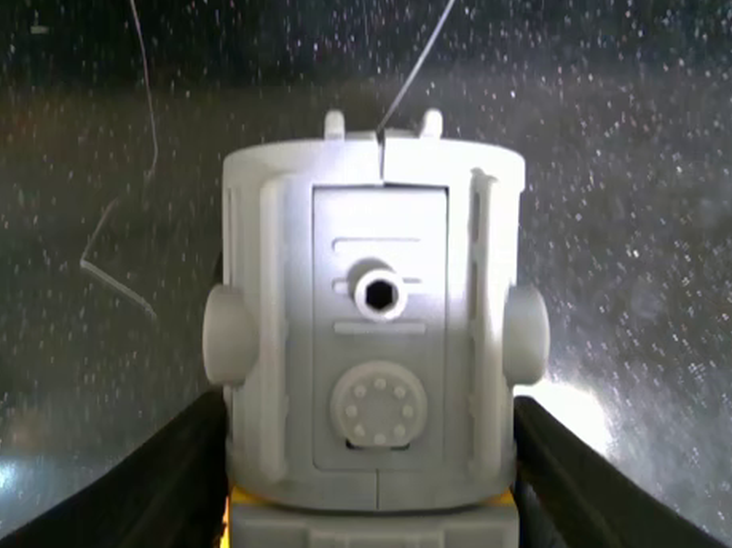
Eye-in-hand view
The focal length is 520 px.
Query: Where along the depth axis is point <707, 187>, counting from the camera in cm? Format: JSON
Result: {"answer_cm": 14.1}
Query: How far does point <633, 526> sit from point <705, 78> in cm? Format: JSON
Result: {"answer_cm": 12.9}
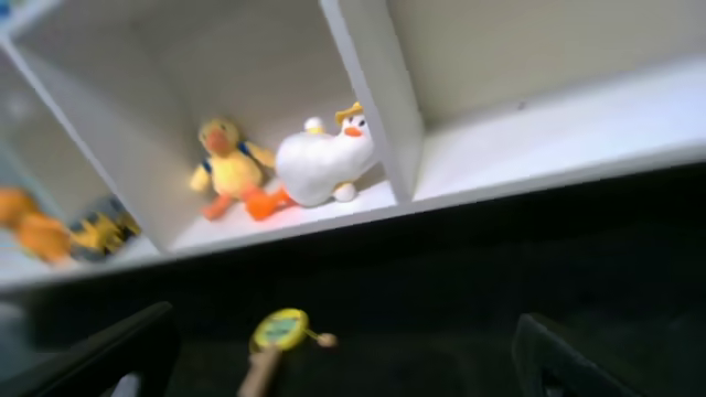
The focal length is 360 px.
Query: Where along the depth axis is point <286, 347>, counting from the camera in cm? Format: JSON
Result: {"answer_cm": 34.4}
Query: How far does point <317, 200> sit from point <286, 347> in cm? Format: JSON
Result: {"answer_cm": 14.7}
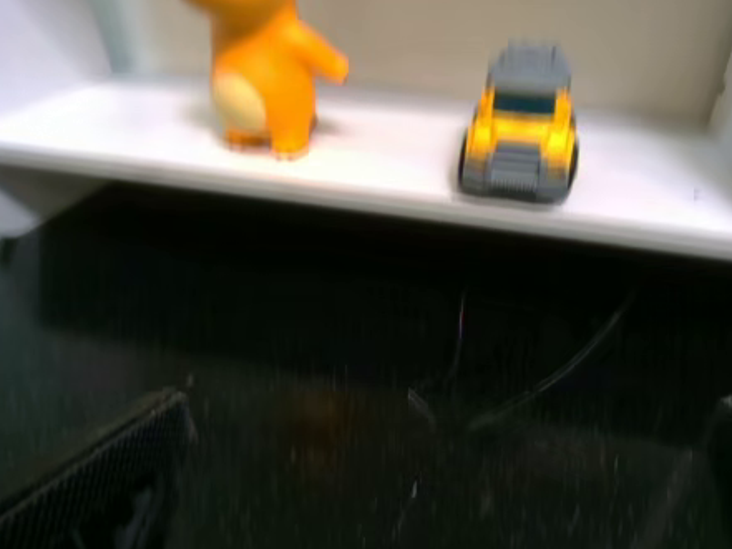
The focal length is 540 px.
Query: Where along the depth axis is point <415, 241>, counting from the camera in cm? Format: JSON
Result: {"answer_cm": 43.2}
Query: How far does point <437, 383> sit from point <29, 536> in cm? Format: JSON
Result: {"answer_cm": 25.7}
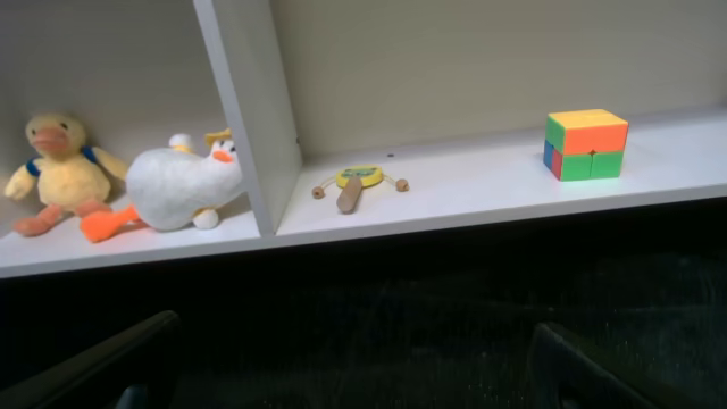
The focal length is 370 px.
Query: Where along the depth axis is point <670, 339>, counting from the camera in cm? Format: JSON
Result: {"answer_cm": 28.5}
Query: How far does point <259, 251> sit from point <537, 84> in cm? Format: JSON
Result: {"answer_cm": 41.0}
